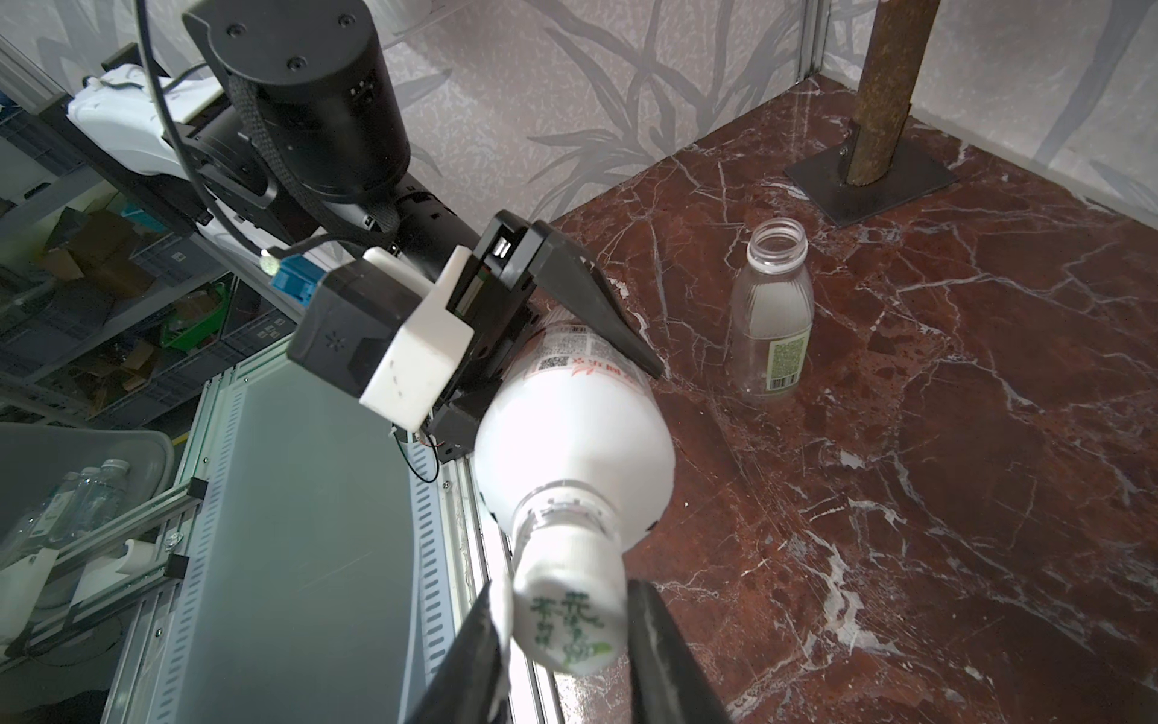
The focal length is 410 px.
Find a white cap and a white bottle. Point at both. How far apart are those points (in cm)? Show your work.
White cap: pixel (569, 574), depth ≈ 8.4 cm
White bottle: pixel (573, 446), depth ≈ 13.5 cm
Offset across the image ≈ 1.5 cm
Depth offset = 13.5 - 8.4 = 5.1 cm
Distance = √(offset across the image² + depth offset²) = √(1.5² + 5.1²) = 5.3 cm
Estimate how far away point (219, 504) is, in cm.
64.8
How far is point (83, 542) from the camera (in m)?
0.678
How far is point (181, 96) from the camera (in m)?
0.262
